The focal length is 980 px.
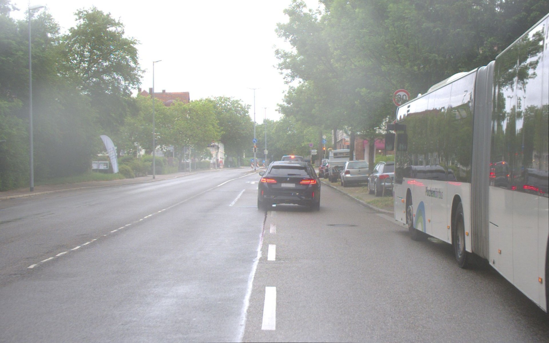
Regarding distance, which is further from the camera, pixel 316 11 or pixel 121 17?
pixel 121 17

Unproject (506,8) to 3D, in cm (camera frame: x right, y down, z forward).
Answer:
(760, -515, 3186)

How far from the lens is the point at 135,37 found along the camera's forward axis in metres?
73.9

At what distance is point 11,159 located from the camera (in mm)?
55139

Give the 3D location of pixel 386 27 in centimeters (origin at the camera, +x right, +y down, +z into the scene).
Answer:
(415, -510, 3567)

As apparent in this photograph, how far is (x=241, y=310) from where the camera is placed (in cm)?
953

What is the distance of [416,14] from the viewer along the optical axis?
2822 centimetres

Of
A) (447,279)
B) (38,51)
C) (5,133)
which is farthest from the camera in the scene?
(38,51)

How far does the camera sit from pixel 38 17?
2392 inches

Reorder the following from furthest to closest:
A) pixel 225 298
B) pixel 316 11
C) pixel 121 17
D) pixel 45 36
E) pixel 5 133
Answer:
pixel 121 17 → pixel 45 36 → pixel 5 133 → pixel 316 11 → pixel 225 298

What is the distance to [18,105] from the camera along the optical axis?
54.4 meters

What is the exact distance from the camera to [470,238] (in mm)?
13940

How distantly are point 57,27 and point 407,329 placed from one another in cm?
5558

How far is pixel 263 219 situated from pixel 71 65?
43.5 meters

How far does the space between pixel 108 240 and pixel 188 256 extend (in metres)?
3.09

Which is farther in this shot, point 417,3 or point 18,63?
point 18,63

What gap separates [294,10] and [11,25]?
20.1m

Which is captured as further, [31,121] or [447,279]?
[31,121]

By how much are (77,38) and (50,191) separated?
19.2 m

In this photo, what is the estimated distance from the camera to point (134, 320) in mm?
8874

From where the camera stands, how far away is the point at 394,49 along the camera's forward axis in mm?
35371

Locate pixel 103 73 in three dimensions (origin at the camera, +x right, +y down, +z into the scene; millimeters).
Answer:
(-12311, -6820, 71249)

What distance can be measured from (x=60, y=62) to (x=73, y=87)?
2.20m
